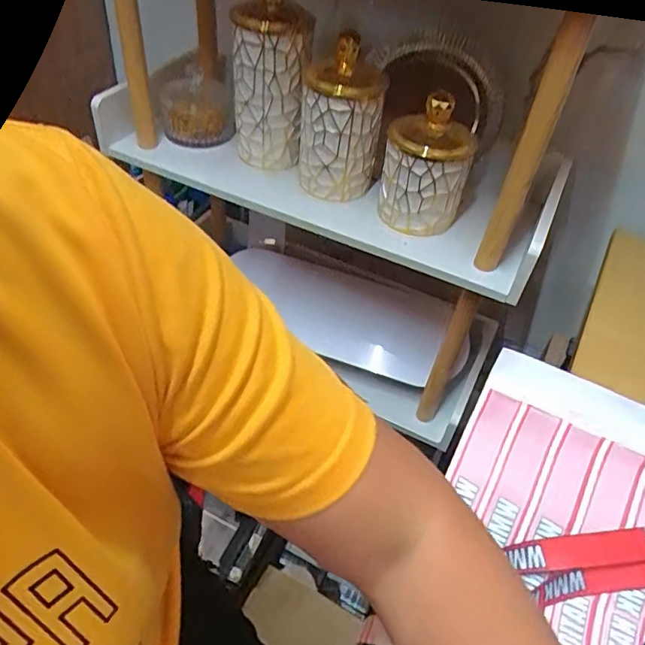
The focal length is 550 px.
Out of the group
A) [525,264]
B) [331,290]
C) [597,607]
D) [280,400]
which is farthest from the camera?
[331,290]

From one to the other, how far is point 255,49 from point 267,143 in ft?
0.395

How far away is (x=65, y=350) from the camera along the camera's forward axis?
19.1 cm

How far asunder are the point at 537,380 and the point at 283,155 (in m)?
0.504

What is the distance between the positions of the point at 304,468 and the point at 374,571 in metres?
0.080

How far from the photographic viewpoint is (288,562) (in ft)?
3.239

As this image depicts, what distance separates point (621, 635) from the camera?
0.410 m

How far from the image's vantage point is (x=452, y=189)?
68.9cm

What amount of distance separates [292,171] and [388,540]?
0.601 meters

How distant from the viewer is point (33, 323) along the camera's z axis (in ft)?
0.609

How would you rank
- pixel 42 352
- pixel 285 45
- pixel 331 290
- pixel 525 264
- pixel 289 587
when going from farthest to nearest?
pixel 331 290, pixel 289 587, pixel 285 45, pixel 525 264, pixel 42 352

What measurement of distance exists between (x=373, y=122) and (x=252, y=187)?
8.31 inches

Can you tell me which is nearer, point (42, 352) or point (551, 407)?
point (42, 352)

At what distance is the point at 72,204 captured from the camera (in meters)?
0.193

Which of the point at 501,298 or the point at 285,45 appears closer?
the point at 501,298

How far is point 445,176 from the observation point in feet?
2.237

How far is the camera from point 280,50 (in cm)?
73.9

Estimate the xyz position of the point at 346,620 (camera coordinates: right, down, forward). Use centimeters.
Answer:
(3.8, 46.5, 85.8)

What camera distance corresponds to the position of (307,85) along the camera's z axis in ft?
2.385

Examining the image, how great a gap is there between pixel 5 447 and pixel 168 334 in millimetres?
66

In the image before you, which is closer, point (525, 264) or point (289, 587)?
point (525, 264)

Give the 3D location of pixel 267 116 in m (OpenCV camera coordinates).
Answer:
(-0.076, -0.289, 0.772)

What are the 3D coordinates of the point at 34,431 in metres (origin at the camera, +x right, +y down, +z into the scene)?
(-0.100, 0.038, 0.191)
